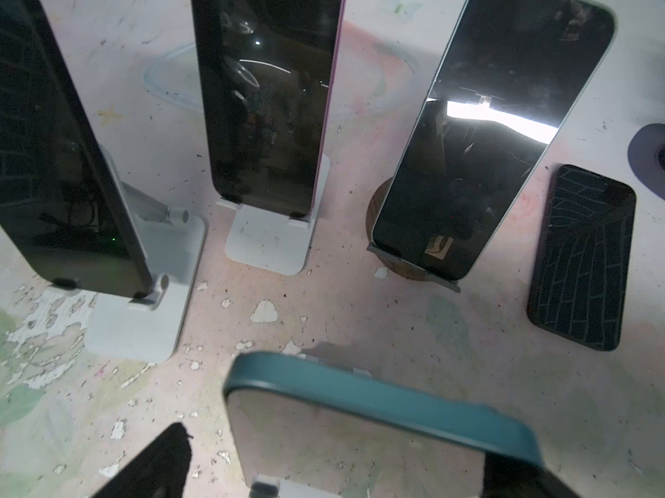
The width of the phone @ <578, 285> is 3.0 inches.
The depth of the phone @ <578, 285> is 9.7 inches.
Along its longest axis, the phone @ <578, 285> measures 5.9 inches.
